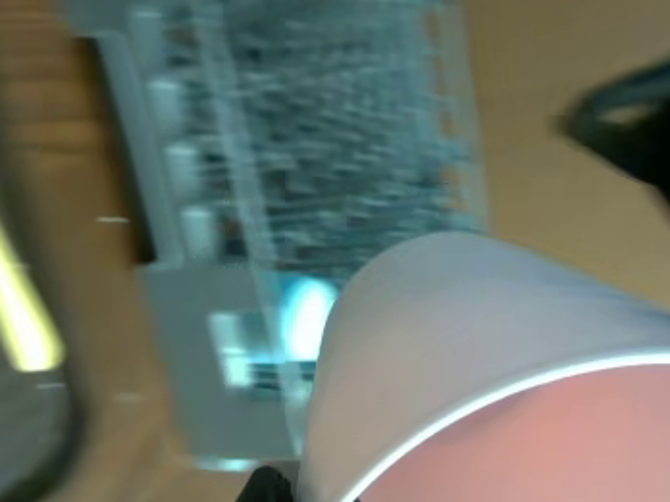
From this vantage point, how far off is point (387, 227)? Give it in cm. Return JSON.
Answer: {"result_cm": 71.6}
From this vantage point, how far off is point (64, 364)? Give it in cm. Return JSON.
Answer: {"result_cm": 36.1}
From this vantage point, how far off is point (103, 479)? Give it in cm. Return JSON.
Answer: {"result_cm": 38.2}
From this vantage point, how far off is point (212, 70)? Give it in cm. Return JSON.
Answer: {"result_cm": 35.3}
